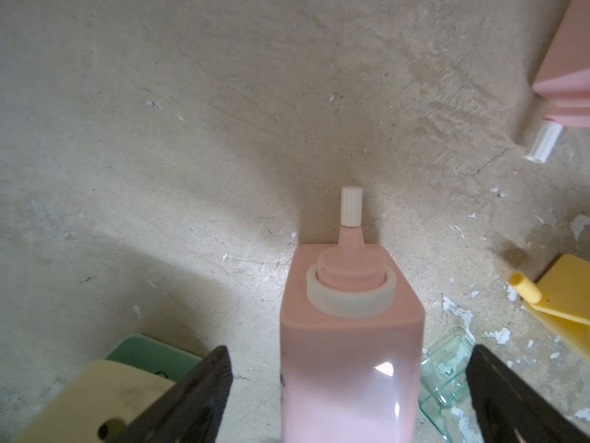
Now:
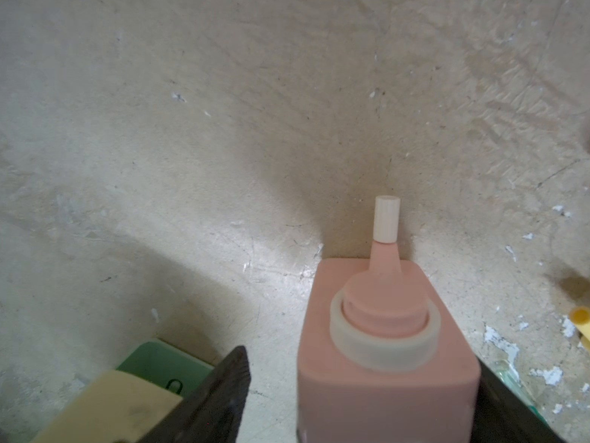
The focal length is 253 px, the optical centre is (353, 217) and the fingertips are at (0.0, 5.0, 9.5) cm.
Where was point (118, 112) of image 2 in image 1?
[94, 118]
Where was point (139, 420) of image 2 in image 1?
[131, 400]
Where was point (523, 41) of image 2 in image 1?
[455, 51]
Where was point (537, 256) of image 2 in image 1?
[481, 232]
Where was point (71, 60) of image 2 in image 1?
[44, 71]
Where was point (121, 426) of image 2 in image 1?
[114, 406]
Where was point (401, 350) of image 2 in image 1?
[365, 300]
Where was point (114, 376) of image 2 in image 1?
[101, 364]
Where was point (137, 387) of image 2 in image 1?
[127, 371]
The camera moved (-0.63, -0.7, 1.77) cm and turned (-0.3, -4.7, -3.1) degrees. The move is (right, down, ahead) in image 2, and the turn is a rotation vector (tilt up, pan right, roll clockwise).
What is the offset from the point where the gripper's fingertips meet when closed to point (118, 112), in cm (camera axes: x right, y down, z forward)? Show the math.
In image 1: (94, 118)
Lens distortion: small
Corrected for the turn = (94, 118) rotated by (0.3, 4.7, 3.1) degrees = (138, 112)
Parallax in x = 138 - 118 = 20 px
Pixels from centre = 138 - 353 = -215 px
Depth = (focal length · move right - pixels from centre · move ahead) / parallax = (253 · (-0.63) - (-215) · 1.77) / 20 = (-159.39 - (-380.55)) / 20 = 221.16 / 20 = 11.1 cm
Right of the camera ≈ -10.3 cm
Down from the camera ≈ -4.3 cm
From the fingertips = (right, down, depth) - fingertips = (-10.3, -4.3, 11.1) - (0.0, 5.0, 9.5) = (-10.3, -9.3, 1.6) cm
Is that point where the fingertips would close? no
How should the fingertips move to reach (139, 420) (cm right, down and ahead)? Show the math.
In image 1: (131, 400)
Lens distortion: small
Corrected for the turn = (131, 400) rotated by (0.3, 4.7, 3.1) degrees = (157, 375)
Parallax in y = 375 - 420 = -45 px
Pixels from centre = 375 - 217 = 158 px
Depth = (focal length · move down - pixels from centre · move ahead) / parallax = (253 · (-0.7) - 158 · 1.77) / (-45) = (-177.1 - 279.66) / (-45) = -456.76 / (-45) = 10.2 cm
Right of the camera ≈ -8.7 cm
Down from the camera ≈ 7.7 cm
From the fingertips = (right, down, depth) - fingertips = (-8.7, 7.7, 10.2) - (0.0, 5.0, 9.5) = (-8.7, 2.7, 0.7) cm
Is that point where the fingertips would close? no
